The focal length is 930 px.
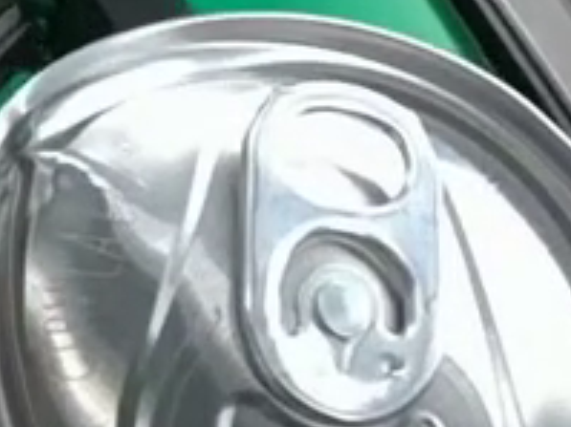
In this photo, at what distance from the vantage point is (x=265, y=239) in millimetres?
68

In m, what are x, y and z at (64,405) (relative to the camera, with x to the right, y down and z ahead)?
(-0.015, 0.013, 0.065)

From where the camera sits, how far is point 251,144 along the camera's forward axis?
73mm

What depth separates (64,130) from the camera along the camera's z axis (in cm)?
7.3

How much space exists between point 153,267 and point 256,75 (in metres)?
0.02

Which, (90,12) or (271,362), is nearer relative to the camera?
(271,362)

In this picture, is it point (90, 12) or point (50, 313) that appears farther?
point (90, 12)

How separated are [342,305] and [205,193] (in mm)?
13

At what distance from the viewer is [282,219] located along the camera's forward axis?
0.07 metres

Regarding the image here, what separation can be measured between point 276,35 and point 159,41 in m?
0.01

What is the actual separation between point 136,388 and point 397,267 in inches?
0.81

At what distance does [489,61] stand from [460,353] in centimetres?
54.5

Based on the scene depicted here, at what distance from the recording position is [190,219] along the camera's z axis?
70mm

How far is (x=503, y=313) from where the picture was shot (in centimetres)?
7.5

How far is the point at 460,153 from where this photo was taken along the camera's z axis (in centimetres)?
8.2

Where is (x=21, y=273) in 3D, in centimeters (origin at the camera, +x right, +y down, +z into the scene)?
(-1.9, 0.4, 6.7)

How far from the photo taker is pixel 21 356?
2.57 inches

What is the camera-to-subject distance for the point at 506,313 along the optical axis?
0.248 feet

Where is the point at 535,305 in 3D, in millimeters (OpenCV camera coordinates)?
(19, 7, 77)

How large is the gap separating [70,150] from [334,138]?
0.070ft
